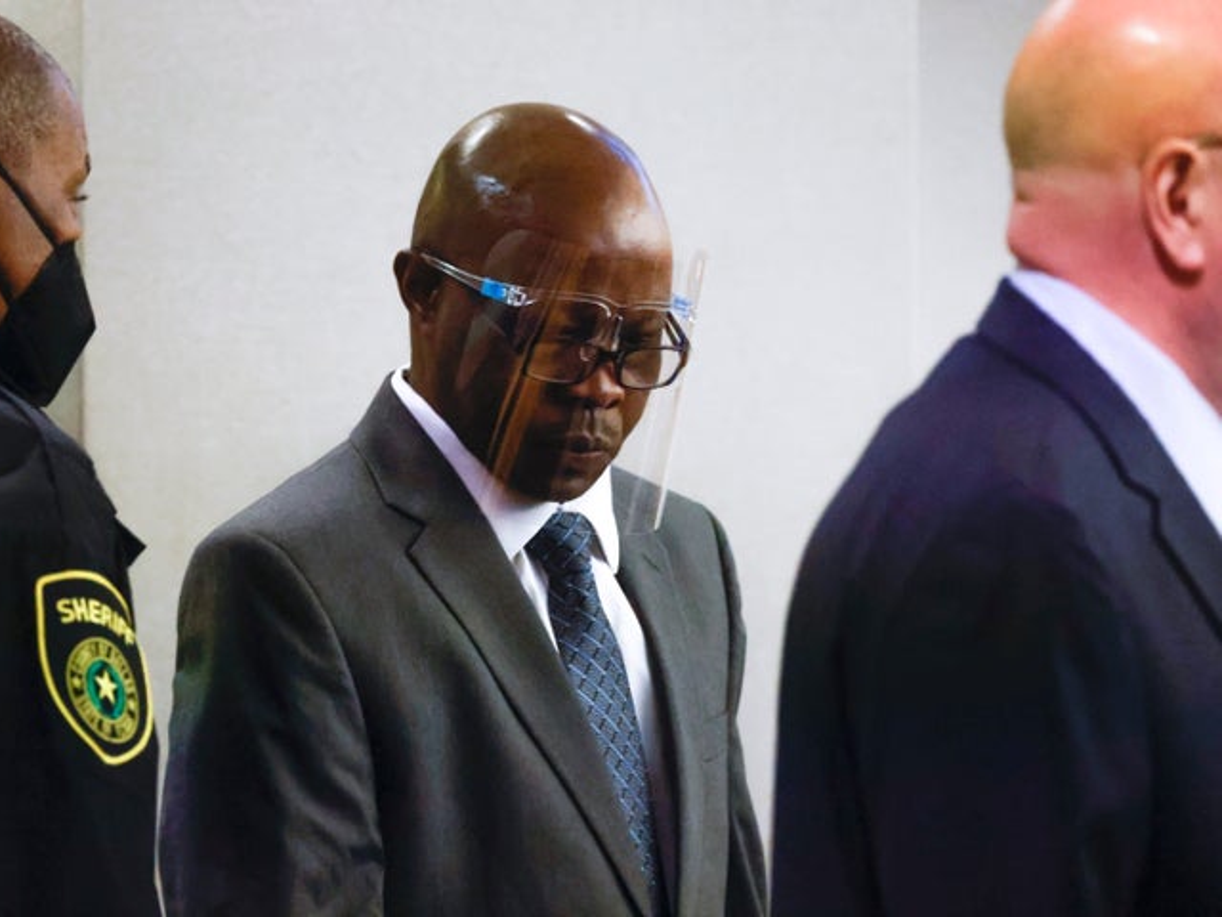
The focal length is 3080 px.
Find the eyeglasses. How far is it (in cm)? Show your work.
Location: (583, 331)
Endpoints: (417, 253), (686, 360)
Apparent size = sqrt((686 - 417)**2 + (360 - 253)**2) = 289 px
Physical size ~ 16.3 cm
Distance from the camera = focal length * physical size / apparent size = 3080 * 16.3 / 289 = 173.7 cm
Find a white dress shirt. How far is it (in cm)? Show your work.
Location: (533, 579)
Endpoints: (400, 369), (674, 881)
Apparent size = sqrt((674 - 400)**2 + (881 - 369)**2) = 581 px
Physical size ~ 34.1 cm
Distance from the camera = focal length * physical size / apparent size = 3080 * 34.1 / 581 = 180.8 cm
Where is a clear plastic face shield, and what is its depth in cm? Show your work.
Location: (571, 369)
Endpoints: (518, 243), (640, 530)
Apparent size = sqrt((640 - 518)**2 + (530 - 243)**2) = 312 px
Physical size ~ 17.7 cm
Distance from the camera = focal length * physical size / apparent size = 3080 * 17.7 / 312 = 174.7 cm
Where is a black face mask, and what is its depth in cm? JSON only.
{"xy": [41, 316], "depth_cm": 171.1}
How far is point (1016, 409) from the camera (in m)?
1.364
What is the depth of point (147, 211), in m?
2.348
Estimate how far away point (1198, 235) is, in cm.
138.0
